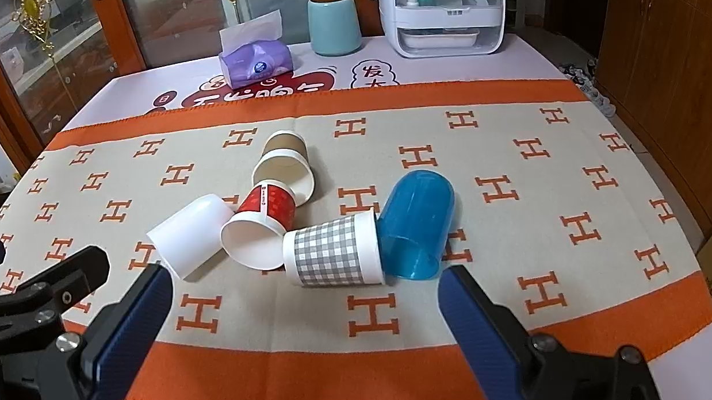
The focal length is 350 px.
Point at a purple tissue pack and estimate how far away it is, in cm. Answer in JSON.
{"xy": [257, 60], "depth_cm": 66.6}
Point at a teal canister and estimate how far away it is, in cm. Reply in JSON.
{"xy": [334, 29], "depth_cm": 68.7}
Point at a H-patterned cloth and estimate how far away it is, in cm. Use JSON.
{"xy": [564, 231], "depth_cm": 31.5}
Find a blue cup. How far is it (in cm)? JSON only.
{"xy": [414, 223], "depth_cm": 29.7}
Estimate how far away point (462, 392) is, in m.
0.225
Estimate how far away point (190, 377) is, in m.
0.272
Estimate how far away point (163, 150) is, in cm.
55.8
